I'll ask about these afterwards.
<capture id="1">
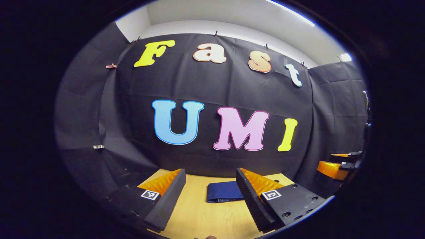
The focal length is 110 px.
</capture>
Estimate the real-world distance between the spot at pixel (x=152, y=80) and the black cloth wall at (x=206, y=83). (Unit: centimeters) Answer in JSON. {"result_cm": 26.8}
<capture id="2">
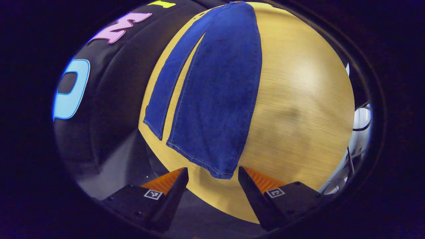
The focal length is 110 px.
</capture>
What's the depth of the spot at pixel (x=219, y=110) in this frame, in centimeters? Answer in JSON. {"result_cm": 16.9}
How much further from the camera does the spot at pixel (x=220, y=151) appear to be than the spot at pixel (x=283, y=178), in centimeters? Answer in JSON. {"result_cm": 5.9}
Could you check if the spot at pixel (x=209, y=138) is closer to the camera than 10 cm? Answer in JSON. {"result": false}
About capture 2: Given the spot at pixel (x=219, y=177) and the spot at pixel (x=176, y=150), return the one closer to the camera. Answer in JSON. {"result": "spot at pixel (x=219, y=177)"}
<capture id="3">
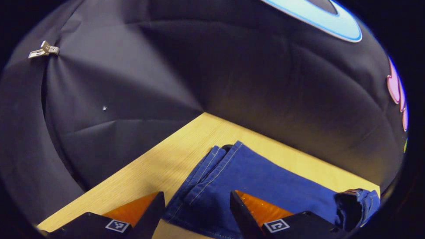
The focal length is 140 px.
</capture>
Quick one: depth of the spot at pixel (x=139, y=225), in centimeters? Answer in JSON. {"result_cm": 5.9}
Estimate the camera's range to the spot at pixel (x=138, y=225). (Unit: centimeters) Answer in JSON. {"result_cm": 5.7}
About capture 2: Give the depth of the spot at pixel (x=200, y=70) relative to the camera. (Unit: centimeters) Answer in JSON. {"result_cm": 20.2}
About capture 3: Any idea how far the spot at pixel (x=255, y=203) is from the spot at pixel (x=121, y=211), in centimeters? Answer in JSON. {"result_cm": 11.7}
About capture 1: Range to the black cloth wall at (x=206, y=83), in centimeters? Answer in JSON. {"result_cm": 46.2}
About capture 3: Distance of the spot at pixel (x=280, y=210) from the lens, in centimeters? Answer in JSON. {"result_cm": 8.1}
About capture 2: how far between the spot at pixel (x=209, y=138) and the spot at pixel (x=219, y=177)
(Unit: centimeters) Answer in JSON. {"result_cm": 8.0}
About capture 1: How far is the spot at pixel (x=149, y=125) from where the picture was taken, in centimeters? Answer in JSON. {"result_cm": 47.0}
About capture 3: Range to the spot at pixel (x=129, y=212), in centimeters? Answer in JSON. {"result_cm": 7.1}
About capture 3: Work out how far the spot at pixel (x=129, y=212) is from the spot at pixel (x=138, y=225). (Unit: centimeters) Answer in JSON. {"result_cm": 2.0}
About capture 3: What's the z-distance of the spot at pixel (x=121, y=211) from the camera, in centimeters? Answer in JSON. {"result_cm": 6.9}
